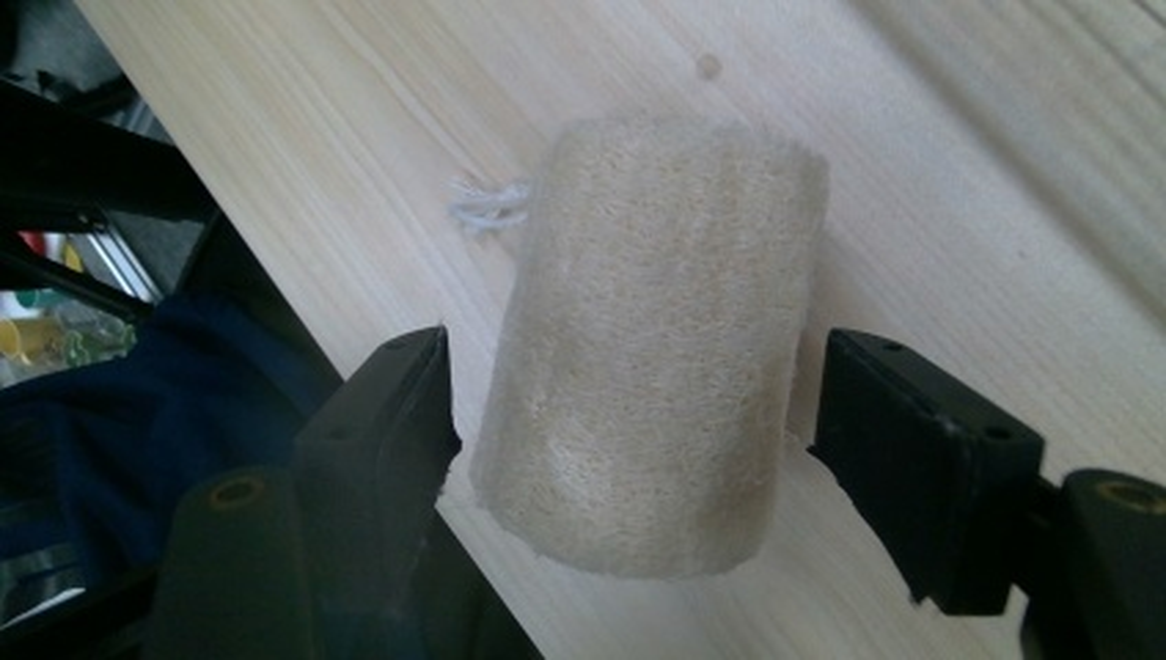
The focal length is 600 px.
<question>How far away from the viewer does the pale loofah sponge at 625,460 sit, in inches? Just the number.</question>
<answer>4.1</answer>
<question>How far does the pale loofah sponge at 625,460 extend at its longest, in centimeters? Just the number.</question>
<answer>7.9</answer>
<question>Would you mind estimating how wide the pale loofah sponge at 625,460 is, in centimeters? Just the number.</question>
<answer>5.3</answer>
